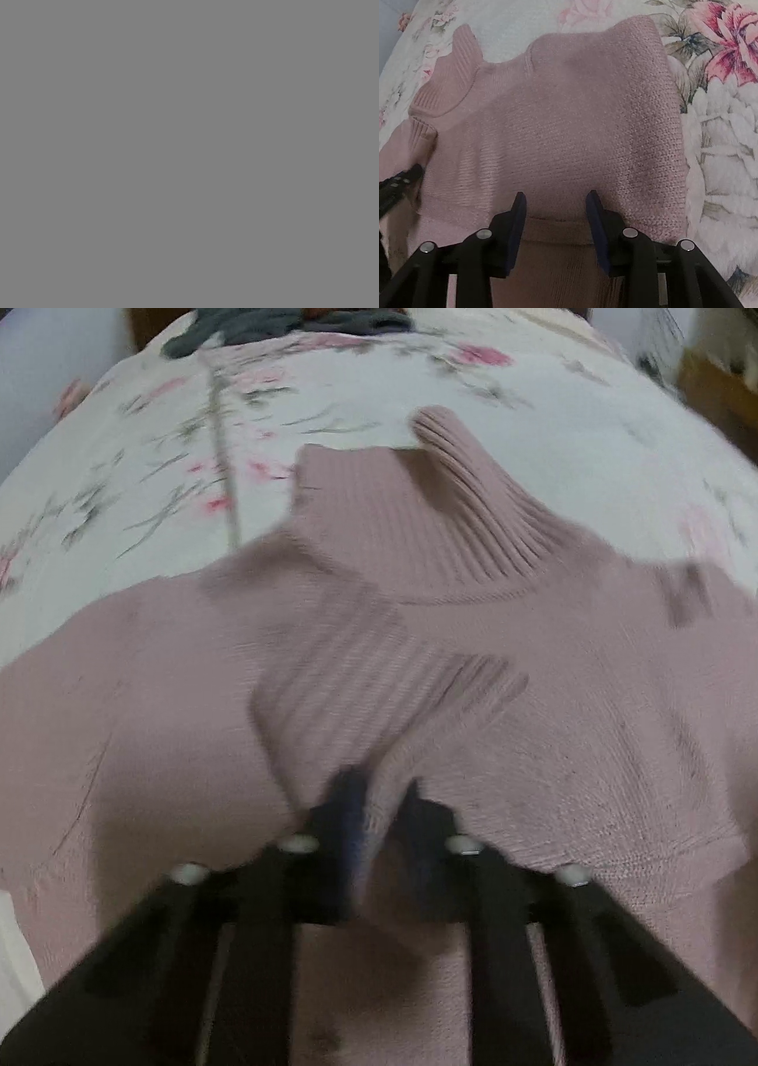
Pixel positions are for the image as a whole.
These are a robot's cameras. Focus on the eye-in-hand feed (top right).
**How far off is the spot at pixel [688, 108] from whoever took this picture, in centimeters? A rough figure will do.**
About 11 cm.

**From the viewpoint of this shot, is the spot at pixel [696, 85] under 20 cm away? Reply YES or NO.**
YES

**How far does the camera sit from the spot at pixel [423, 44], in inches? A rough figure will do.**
I'd say 17 in.

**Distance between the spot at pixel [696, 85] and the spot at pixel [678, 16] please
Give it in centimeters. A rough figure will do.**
Just about 7 cm.

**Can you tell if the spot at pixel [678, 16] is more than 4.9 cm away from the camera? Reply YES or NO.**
YES

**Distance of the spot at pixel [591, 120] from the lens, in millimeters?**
The depth is 123 mm.

